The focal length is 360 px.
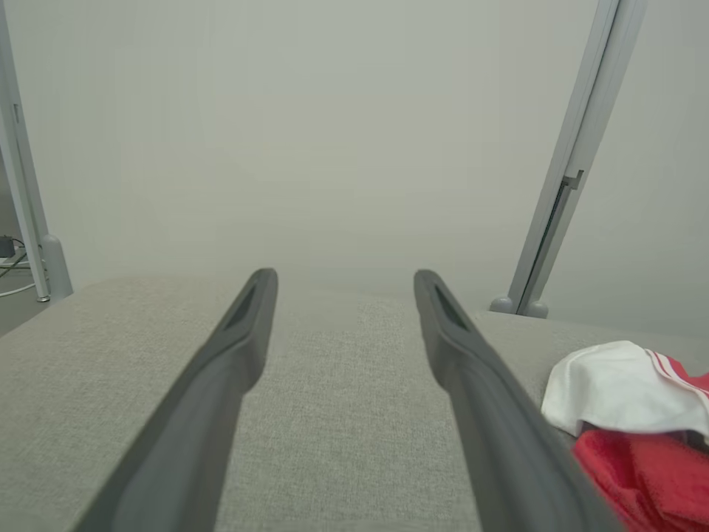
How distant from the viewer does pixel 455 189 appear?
2.073 ft

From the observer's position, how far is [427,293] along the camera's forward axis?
94 mm

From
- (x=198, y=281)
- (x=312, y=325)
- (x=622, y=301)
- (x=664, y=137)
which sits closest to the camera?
(x=312, y=325)

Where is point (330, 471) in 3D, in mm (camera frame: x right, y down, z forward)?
(-14, 126, 224)

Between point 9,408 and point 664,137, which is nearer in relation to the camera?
point 9,408

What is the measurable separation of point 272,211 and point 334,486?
543 mm

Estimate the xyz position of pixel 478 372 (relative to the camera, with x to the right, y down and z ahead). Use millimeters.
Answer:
(25, 21, 71)

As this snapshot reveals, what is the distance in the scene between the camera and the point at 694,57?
1.662ft

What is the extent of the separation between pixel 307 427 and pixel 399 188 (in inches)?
18.78

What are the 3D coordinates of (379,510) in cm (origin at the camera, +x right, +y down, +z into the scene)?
(1.4, 13.8, 20.5)

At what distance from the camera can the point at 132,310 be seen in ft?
1.211

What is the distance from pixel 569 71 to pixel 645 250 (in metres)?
0.354

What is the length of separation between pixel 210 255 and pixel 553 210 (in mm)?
664

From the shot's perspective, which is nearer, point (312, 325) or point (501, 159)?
point (312, 325)

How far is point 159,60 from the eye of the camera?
23.13 inches

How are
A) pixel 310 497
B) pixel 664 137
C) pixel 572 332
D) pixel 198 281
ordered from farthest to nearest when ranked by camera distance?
pixel 664 137 → pixel 198 281 → pixel 572 332 → pixel 310 497

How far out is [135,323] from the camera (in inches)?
13.62

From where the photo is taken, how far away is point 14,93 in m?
0.630

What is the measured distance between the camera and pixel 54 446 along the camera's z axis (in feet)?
0.732

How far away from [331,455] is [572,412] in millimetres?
179

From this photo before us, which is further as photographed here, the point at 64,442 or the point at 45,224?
the point at 45,224

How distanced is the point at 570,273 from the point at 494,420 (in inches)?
28.63

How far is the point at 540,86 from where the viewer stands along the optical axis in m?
0.551
